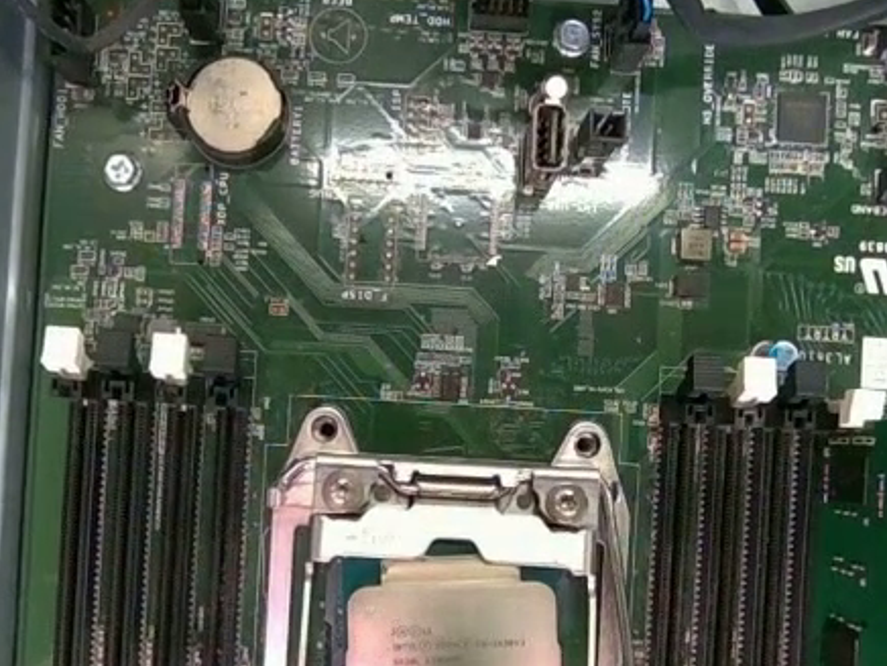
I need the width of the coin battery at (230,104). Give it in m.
0.022
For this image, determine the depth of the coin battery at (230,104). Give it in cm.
16.6
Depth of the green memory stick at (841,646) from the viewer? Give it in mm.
156
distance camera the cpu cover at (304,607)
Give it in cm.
16.7
